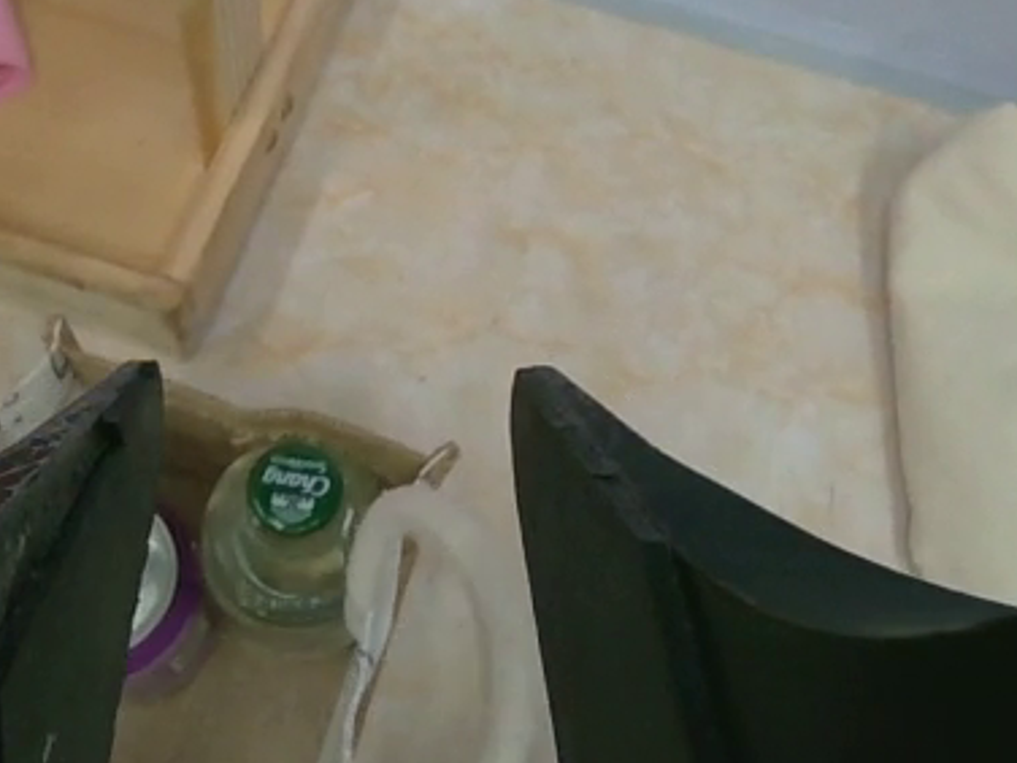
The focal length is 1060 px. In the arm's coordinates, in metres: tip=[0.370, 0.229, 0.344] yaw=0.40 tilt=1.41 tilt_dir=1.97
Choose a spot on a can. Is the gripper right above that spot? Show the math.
Can: pixel (169, 626)
Going straight down, the gripper lands at: (308, 694)
Error right in the image ≈ -0.046 m
Error up in the image ≈ 0.006 m
Image right, in the arm's axes = (cos(yaw), sin(yaw)) = (cos(0.40), sin(0.40)) = (0.921, 0.389)
Image up, in the arm's axes = (-sin(yaw), cos(yaw)) = (-0.389, 0.921)
Move = error right · image right + error up · image up = -0.046 · (0.921, 0.389) + 0.006 · (-0.389, 0.921) = (-0.045, -0.012) m
Target = tip + move = (0.370, 0.229) + (-0.045, -0.012) = (0.325, 0.217) m
Length of the move = √((-0.045)² + (-0.012)²) = 0.047 m
Lined up (within 0.02 m)? 0.047 ≥ 0.02, so no
